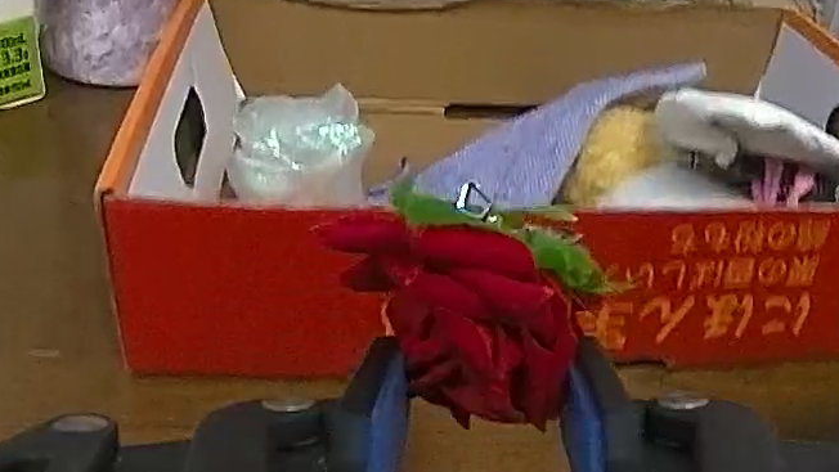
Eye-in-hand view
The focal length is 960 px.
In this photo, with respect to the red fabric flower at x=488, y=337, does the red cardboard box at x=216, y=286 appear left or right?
left

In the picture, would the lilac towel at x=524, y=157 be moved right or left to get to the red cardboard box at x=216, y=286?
left

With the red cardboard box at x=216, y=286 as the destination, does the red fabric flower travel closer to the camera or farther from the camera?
farther

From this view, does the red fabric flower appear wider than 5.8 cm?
No.

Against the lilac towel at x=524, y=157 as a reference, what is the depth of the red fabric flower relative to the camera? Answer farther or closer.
closer

